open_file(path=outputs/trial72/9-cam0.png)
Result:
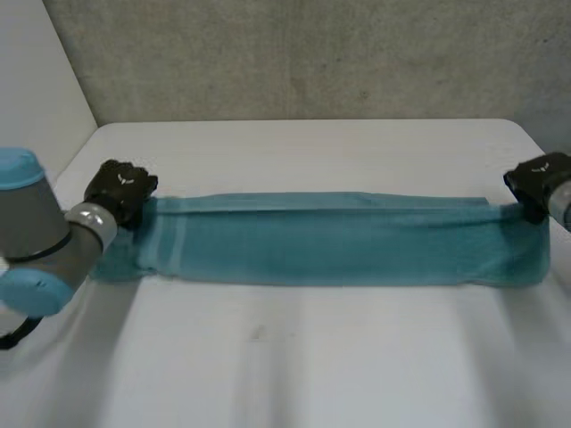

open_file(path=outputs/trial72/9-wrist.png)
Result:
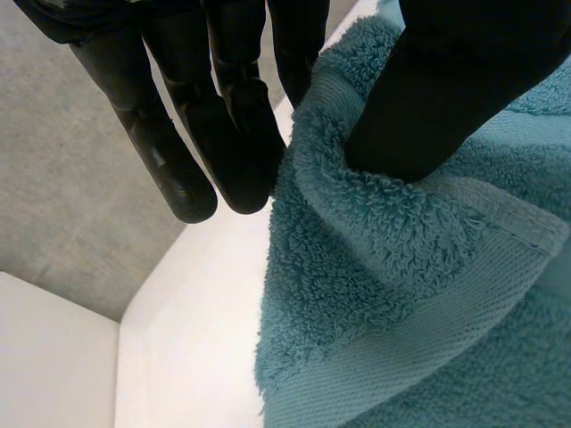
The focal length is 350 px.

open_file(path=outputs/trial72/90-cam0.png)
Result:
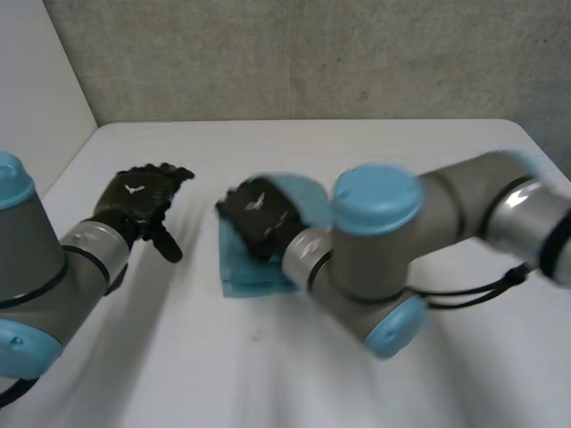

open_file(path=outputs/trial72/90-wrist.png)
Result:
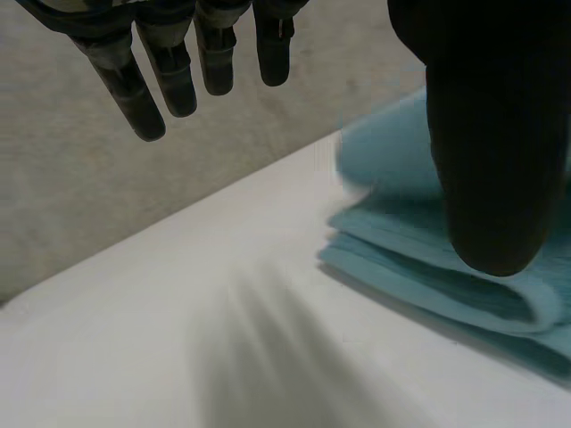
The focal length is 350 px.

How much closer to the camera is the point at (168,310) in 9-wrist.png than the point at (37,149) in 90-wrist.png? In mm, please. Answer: 111
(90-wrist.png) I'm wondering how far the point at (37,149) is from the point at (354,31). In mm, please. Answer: 623
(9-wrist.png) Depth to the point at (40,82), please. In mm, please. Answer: 477
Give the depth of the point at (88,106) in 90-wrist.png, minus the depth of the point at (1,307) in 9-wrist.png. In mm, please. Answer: 135
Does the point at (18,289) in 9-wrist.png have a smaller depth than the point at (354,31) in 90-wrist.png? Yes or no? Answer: Yes
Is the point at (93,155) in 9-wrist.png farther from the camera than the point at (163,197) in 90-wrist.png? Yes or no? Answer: No
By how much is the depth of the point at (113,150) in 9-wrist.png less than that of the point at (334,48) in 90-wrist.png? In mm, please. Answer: 173
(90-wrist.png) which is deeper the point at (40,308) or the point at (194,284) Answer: point at (40,308)
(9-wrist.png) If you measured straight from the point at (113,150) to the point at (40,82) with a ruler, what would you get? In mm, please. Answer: 124
